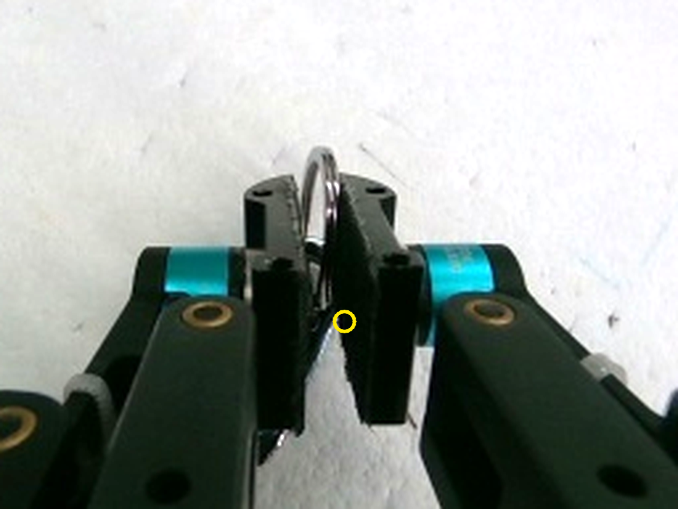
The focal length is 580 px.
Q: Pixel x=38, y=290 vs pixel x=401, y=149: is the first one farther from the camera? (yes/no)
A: no
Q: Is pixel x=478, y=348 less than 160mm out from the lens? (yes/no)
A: yes
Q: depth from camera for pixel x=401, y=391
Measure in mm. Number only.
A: 87
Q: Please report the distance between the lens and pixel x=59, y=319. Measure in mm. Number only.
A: 104
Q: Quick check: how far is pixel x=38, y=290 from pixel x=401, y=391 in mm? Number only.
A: 71
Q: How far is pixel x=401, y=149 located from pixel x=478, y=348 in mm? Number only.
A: 74
